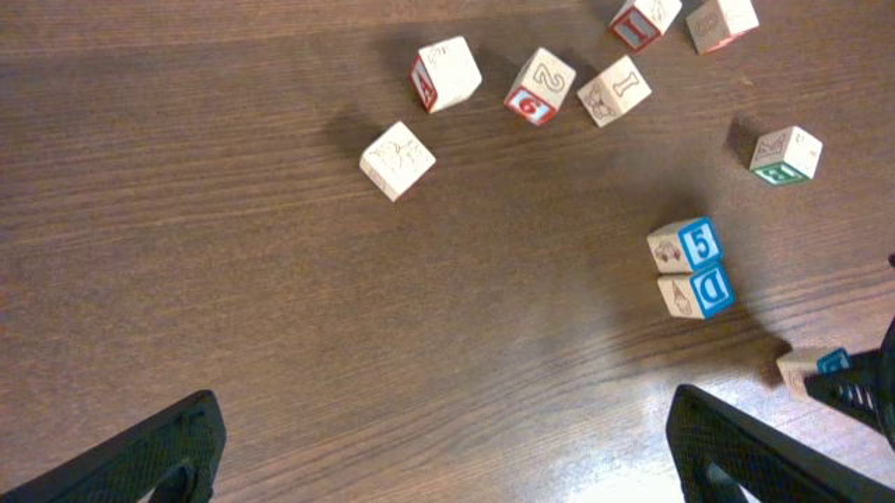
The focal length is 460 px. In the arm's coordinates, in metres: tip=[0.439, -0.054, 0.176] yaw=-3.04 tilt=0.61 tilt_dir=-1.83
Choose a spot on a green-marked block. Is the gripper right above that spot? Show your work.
Green-marked block: pixel (778, 173)
Spot straight below the gripper: (373, 339)
Error right in the image: about 0.308 m
Error up in the image: about 0.123 m
Image right, in the arm's axes = (cos(yaw), sin(yaw)) = (cos(-3.04), sin(-3.04)) = (-0.995, -0.101)
Image up, in the arm's axes = (-sin(yaw), cos(yaw)) = (0.101, -0.995)
Move = error right * image right + error up * image up = 0.308 * (-0.995, -0.101) + 0.123 * (0.101, -0.995) = (-0.294, -0.153) m
Goal = tip + move = (0.439, -0.054) + (-0.294, -0.153) = (0.145, -0.207) m
Length of the move = sqrt((-0.294)^2 + (-0.153)^2) = 0.331 m
Lined up (within 0.02 m)? 0.331 >= 0.02, so no
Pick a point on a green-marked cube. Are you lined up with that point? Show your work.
Green-marked cube: pixel (788, 148)
Spot straight below the gripper: (373, 339)
Error right in the image: about 0.301 m
Error up in the image: about 0.138 m
Image right, in the arm's axes = (cos(yaw), sin(yaw)) = (cos(-3.04), sin(-3.04)) = (-0.995, -0.101)
Image up, in the arm's axes = (-sin(yaw), cos(yaw)) = (0.101, -0.995)
Move = error right * image right + error up * image up = 0.301 * (-0.995, -0.101) + 0.138 * (0.101, -0.995) = (-0.286, -0.168) m
Goal = tip + move = (0.439, -0.054) + (-0.286, -0.168) = (0.153, -0.222) m
Length of the move = sqrt((-0.286)^2 + (-0.168)^2) = 0.332 m
Lined up (within 0.02 m)? 0.332 >= 0.02, so no
